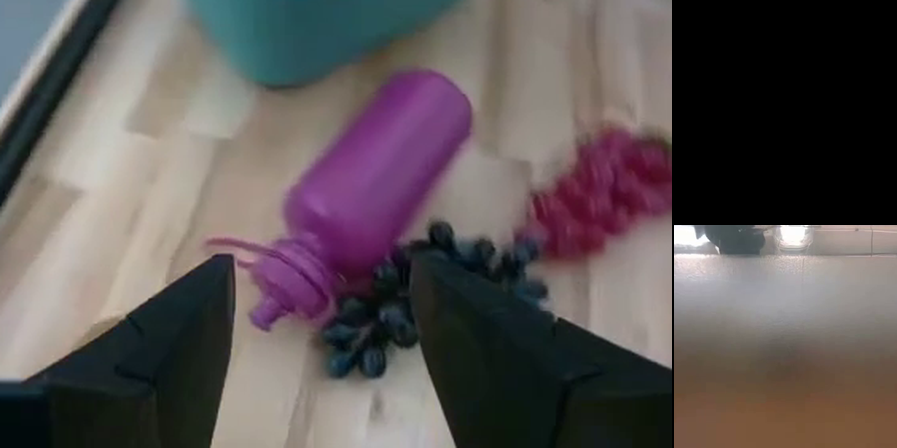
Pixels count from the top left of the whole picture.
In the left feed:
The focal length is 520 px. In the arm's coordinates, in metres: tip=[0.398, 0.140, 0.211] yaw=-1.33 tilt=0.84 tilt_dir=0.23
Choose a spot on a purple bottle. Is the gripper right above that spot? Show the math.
Purple bottle: at (380, 186)
Where the gripper would land: (290, 393)
Gap right in the picture ≈ 0.051 m
Gap up in the picture ≈ 0.107 m
Picture right, in the arm's axes = (cos(yaw), sin(yaw)) = (cos(-1.33), sin(-1.33)) = (0.238, -0.971)
Picture up, in the arm's axes = (-sin(yaw), cos(yaw)) = (0.971, 0.238)
Move = gap right × picture right + gap up × picture up = 0.051 × (0.238, -0.971) + 0.107 × (0.971, 0.238) = (0.116, -0.024) m
Target = tip + move = (0.398, 0.140) + (0.116, -0.024) = (0.514, 0.116) m
Distance to move = √(0.116² + (-0.024)²) = 0.118 m
Lined up (within 0.02 m)? 0.118 ≥ 0.02, so no
